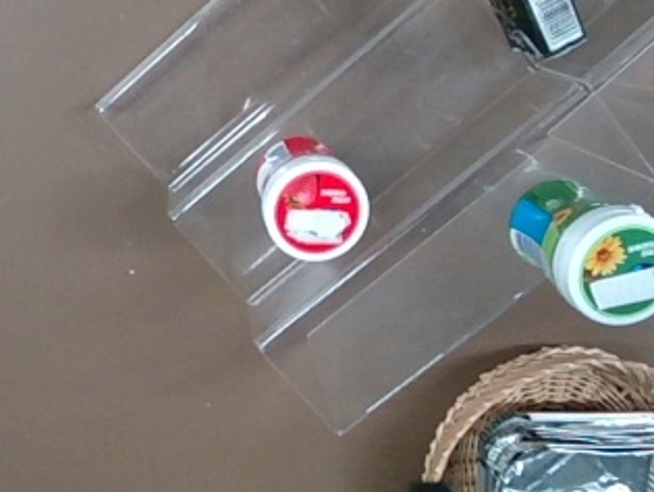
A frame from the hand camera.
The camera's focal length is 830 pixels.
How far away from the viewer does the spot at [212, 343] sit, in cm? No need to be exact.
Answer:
62 centimetres
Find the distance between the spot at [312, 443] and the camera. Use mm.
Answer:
658 millimetres
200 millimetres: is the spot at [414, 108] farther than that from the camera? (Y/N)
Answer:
Y
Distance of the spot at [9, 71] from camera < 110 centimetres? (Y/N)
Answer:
Y
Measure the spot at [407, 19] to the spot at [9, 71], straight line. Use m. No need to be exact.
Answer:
0.28 metres
